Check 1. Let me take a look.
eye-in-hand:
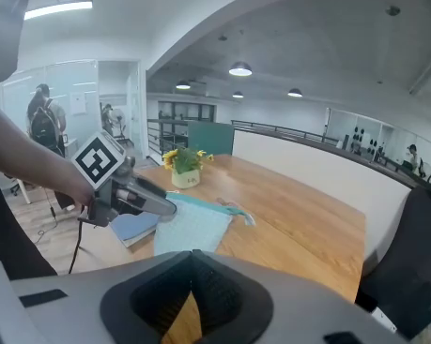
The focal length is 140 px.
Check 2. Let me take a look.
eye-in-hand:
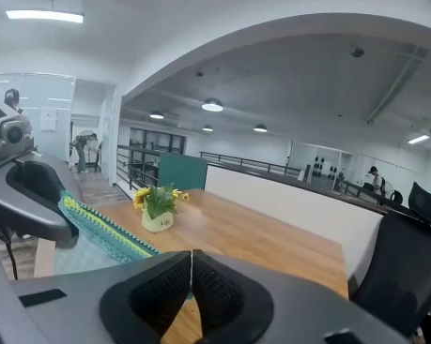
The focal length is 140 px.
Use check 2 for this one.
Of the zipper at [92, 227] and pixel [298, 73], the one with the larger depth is pixel [298, 73].
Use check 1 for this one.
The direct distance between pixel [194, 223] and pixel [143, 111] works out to 10.9 ft.
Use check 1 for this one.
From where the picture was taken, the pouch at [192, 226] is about 0.8 ft away.
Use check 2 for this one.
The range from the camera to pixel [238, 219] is 2.3 ft.
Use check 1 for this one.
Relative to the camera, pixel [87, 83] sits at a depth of 6.4 ft.
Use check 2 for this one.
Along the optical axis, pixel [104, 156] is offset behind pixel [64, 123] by 3.3 ft.
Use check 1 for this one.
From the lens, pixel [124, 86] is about 10.2 ft away.
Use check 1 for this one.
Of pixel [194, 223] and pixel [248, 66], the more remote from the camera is pixel [248, 66].
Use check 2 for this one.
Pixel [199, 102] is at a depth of 14.3 ft.
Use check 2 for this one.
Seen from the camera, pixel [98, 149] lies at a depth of 10.2 ft.
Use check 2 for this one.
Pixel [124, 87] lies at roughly 8.0 ft from the camera.
